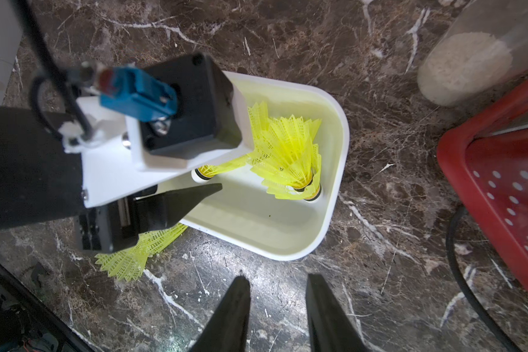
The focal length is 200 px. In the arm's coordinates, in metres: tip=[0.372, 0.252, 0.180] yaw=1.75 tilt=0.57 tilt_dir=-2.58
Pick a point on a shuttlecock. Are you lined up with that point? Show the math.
Shuttlecock: at (284, 158)
Where the gripper would land: (309, 222)
Error right in the image ≈ -0.021 m
Error up in the image ≈ 0.068 m
Image right, in the arm's axes = (cos(yaw), sin(yaw)) = (cos(1.75), sin(1.75)) = (-0.178, 0.984)
Image up, in the arm's axes = (-sin(yaw), cos(yaw)) = (-0.984, -0.178)
Move = error right * image right + error up * image up = -0.021 * (-0.178, 0.984) + 0.068 * (-0.984, -0.178) = (-0.063, -0.033) m
New position = tip + move = (0.372, 0.252) + (-0.063, -0.033) = (0.309, 0.219) m
Distance to move = sqrt((-0.063)^2 + (-0.033)^2) = 0.071 m
Lined up (within 0.02 m)? 0.071 >= 0.02, so no
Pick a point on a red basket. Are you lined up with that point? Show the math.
Red basket: at (506, 172)
Where the gripper would land: (309, 222)
Error right in the image ≈ 0.149 m
Error up in the image ≈ 0.052 m
Image right, in the arm's axes = (cos(yaw), sin(yaw)) = (cos(1.75), sin(1.75)) = (-0.178, 0.984)
Image up, in the arm's axes = (-sin(yaw), cos(yaw)) = (-0.984, -0.178)
Move = error right * image right + error up * image up = 0.149 * (-0.178, 0.984) + 0.052 * (-0.984, -0.178) = (-0.078, 0.137) m
New position = tip + move = (0.372, 0.252) + (-0.078, 0.137) = (0.294, 0.389) m
Distance to move = sqrt((-0.078)^2 + 0.137^2) = 0.158 m
Lined up (within 0.02 m)? 0.158 >= 0.02, so no
